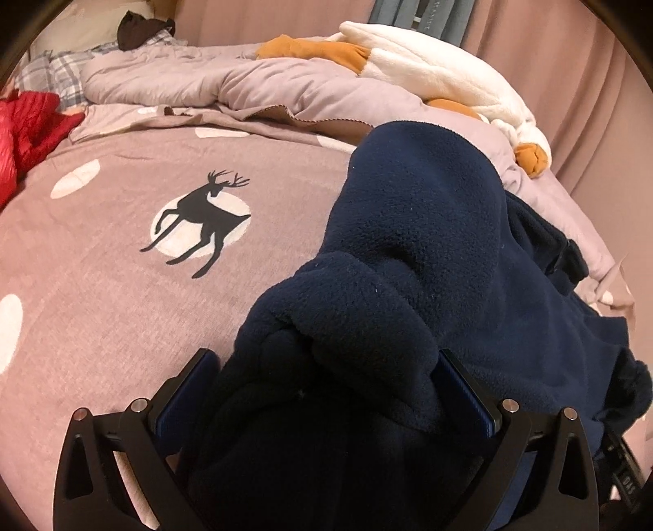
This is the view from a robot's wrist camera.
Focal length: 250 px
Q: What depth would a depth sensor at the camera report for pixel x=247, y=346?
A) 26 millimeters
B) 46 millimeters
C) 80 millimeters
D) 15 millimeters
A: C)
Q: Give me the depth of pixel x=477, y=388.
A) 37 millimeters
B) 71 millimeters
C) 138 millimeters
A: B)
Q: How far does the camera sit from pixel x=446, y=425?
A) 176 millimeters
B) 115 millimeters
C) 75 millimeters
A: C)
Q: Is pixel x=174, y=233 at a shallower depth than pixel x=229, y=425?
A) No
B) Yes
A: A)
